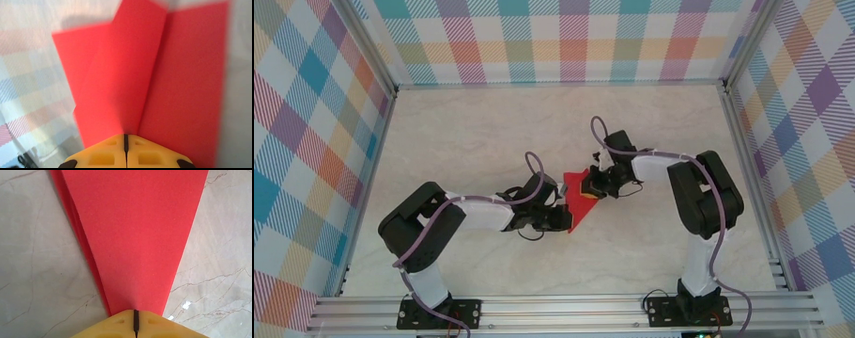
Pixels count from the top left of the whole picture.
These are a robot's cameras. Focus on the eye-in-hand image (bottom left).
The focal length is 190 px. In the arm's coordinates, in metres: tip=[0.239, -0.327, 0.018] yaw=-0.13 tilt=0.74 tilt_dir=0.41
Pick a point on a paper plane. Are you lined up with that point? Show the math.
Paper plane: pixel (137, 219)
Where the gripper would land if lowered straight down: (131, 319)
Offset right in the picture ≈ 0.001 m
Offset up in the picture ≈ 0.049 m
Picture right, in the arm's axes = (cos(yaw), sin(yaw)) = (cos(-0.13), sin(-0.13)) = (0.992, -0.130)
Picture up, in the arm's axes = (-sin(yaw), cos(yaw)) = (0.130, 0.992)
Move = offset right · picture right + offset up · picture up = 0.001 · (0.992, -0.130) + 0.049 · (0.130, 0.992) = (0.007, 0.048) m
Target = tip + move = (0.239, -0.327) + (0.007, 0.048) = (0.246, -0.279) m
Distance to move = √(0.007² + 0.048²) = 0.049 m
Lined up (within 0.02 m)? 0.049 ≥ 0.02, so no
